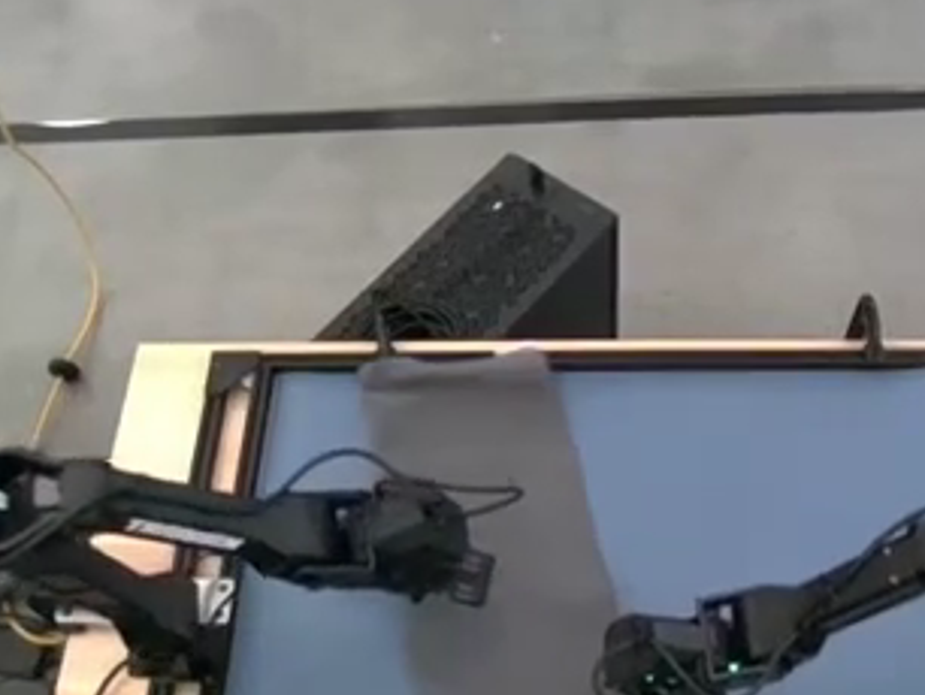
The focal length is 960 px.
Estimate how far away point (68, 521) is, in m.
0.69
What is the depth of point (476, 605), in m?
0.96
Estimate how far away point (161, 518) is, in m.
0.73
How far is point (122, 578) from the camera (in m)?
0.85
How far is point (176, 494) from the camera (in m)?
0.75
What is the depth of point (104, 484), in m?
0.71
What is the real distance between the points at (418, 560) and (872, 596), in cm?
39.4
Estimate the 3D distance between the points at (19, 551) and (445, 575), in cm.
39.9
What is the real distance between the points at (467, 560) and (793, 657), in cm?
33.7
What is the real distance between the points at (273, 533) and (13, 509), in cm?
18.7
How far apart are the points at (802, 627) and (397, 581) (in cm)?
39.1
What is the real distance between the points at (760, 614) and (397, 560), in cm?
32.5
